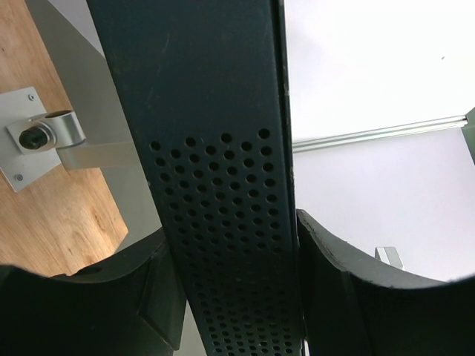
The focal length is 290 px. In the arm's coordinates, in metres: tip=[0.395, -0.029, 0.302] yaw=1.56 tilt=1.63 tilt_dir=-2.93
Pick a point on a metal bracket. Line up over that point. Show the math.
Metal bracket: pixel (44, 133)
Where the gripper would land: left of the image
Gap right in the image ≈ -0.018 m, ignoring height (the point only appears right of the landing spot because of the viewpoint)
Gap up in the image ≈ 0.168 m
Image right, in the arm's axes = (cos(yaw), sin(yaw)) = (cos(1.56), sin(1.56)) = (0.011, 1.000)
Image up, in the arm's axes = (-sin(yaw), cos(yaw)) = (-1.000, 0.011)
Move = gap right × image right + gap up × image up = -0.018 × (0.011, 1.000) + 0.168 × (-1.000, 0.011) = (-0.168, -0.016) m
Target = tip + move = (0.395, -0.029) + (-0.168, -0.016) = (0.227, -0.045) m
Length of the move = √((-0.168)² + (-0.016)²) = 0.169 m
Lined up before the move (within 0.02 m)? 0.169 ≥ 0.02, so no
